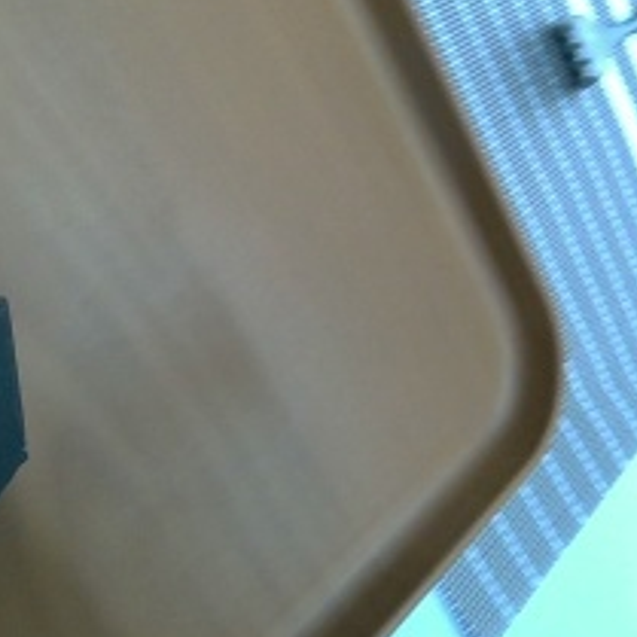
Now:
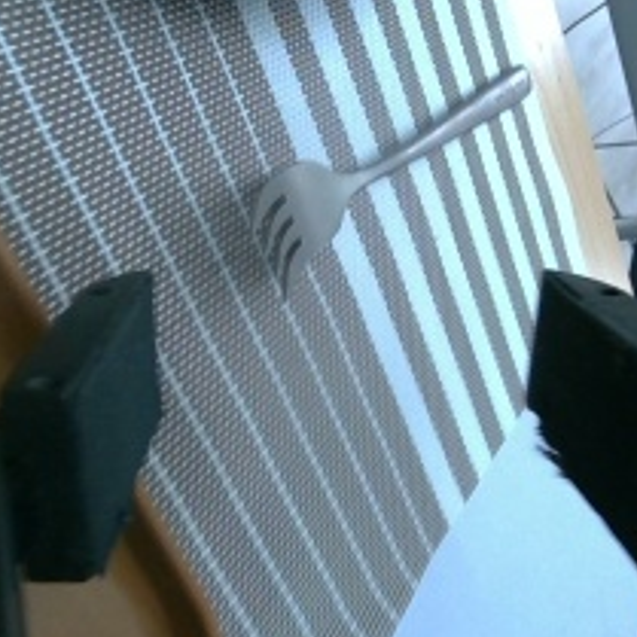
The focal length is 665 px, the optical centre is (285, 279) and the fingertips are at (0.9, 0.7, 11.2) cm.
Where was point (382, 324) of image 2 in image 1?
out of view
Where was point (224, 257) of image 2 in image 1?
[528, 79]
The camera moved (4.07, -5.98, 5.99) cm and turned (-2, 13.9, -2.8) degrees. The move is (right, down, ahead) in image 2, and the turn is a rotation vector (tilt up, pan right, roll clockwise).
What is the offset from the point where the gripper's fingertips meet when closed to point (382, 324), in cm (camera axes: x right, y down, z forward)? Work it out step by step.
Same point in image 1: out of view, so can't triangulate
Depth by eye ≈ 18.9 cm
Right of the camera = (x - centre x) * depth / focal length = (382 - 285) * 18.9 / 665 = 2.8 cm
Down from the camera = (y - centre y) * depth / focal length = (324 - 279) * 18.9 / 665 = 1.3 cm
From the fingertips = (right, down, depth) - fingertips = (2.8, 1.3, 18.9) - (0.9, 0.7, 11.2) = (1.9, 0.6, 7.7) cm
If I closed now, would that point be between the fingertips? no
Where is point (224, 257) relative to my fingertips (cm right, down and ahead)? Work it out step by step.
Same point in image 1: (528, 79)
Lens distortion: small
Corrected for the turn = (528, 79) rotated by (2, -13.9, 2.8) degrees = (368, 73)
Parallax in y = 73 - 257 = -184 px
Pixels from centre = 73 - 279 = -206 px
Depth = (focal length * move down - pixels from centre * move ahead) / parallax = (665 * (-5.98) - (-206) * 5.99) / (-184) = (-3976.7 - (-1233.94)) / (-184) = -2742.76 / (-184) = 14.9 cm
Right of the camera = (x - centre x) * depth / focal length = (224 - 285) * 14.9 / 665 = -1.4 cm
Down from the camera = (y - centre y) * depth / focal length = (257 - 279) * 14.9 / 665 = -0.5 cm
From the fingertips = (right, down, depth) - fingertips = (-1.4, -0.5, 14.9) - (0.9, 0.7, 11.2) = (-2.3, -1.2, 3.7) cm
If I closed now, would that point be between the fingertips? no
